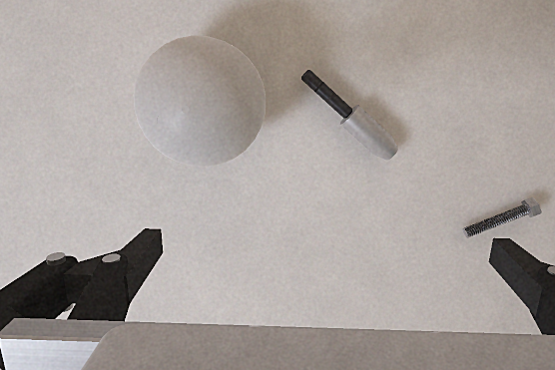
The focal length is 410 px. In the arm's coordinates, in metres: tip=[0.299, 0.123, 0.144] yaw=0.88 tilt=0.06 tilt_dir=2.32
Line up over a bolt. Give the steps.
Bolt: at (504, 217)
Spot straight below the gripper: (313, 176)
Offset right in the picture: about 0.101 m
Offset up in the picture: about -0.018 m
Picture right, in the arm's axes = (cos(yaw), sin(yaw)) = (cos(0.88), sin(0.88)) = (0.637, 0.771)
Picture up, in the arm's axes = (-sin(yaw), cos(yaw)) = (-0.771, 0.637)
Move = offset right * picture right + offset up * picture up = 0.101 * (0.637, 0.771) + (-0.018) * (-0.771, 0.637) = (0.078, 0.066) m
Target = tip + move = (0.299, 0.123) + (0.078, 0.066) = (0.377, 0.189) m
Distance to move = sqrt(0.078^2 + 0.066^2) = 0.102 m
Lined up before moving (within 0.02 m)? 0.102 >= 0.02, so no
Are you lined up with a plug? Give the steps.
Plug: at (355, 120)
Spot straight below the gripper: (313, 176)
Offset right in the picture: about 0.019 m
Offset up in the picture: about 0.032 m
Picture right, in the arm's axes = (cos(yaw), sin(yaw)) = (cos(0.88), sin(0.88)) = (0.637, 0.771)
Picture up, in the arm's axes = (-sin(yaw), cos(yaw)) = (-0.771, 0.637)
Move = offset right * picture right + offset up * picture up = 0.019 * (0.637, 0.771) + 0.032 * (-0.771, 0.637) = (-0.013, 0.035) m
Target = tip + move = (0.299, 0.123) + (-0.013, 0.035) = (0.286, 0.158) m
Distance to move = sqrt((-0.013)^2 + 0.035^2) = 0.037 m
Lined up (within 0.02 m)? 0.037 >= 0.02, so no
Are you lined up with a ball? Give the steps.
Ball: at (200, 101)
Spot straight below the gripper: (313, 176)
Offset right in the picture: about -0.046 m
Offset up in the picture: about 0.043 m
Picture right, in the arm's axes = (cos(yaw), sin(yaw)) = (cos(0.88), sin(0.88)) = (0.637, 0.771)
Picture up, in the arm's axes = (-sin(yaw), cos(yaw)) = (-0.771, 0.637)
Move = offset right * picture right + offset up * picture up = -0.046 * (0.637, 0.771) + 0.043 * (-0.771, 0.637) = (-0.062, -0.008) m
Target = tip + move = (0.299, 0.123) + (-0.062, -0.008) = (0.237, 0.115) m
Distance to move = sqrt((-0.062)^2 + (-0.008)^2) = 0.063 m
Lined up (within 0.02 m)? 0.063 >= 0.02, so no
